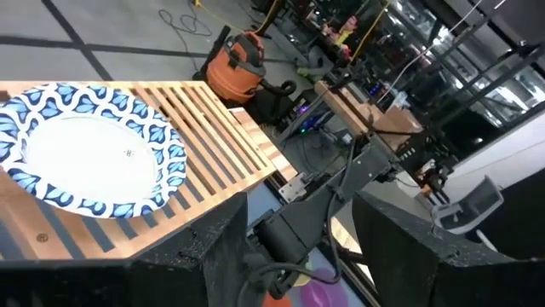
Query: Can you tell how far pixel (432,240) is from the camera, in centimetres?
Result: roughly 6.6 cm
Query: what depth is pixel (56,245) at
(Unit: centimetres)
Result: roughly 25.4 cm
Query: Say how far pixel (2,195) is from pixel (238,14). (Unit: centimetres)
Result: roughly 487.7 cm
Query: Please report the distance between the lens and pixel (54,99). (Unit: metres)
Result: roughly 0.300 m
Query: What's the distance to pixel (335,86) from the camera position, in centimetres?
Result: roughly 190.1 cm
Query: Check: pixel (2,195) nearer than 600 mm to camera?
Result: yes
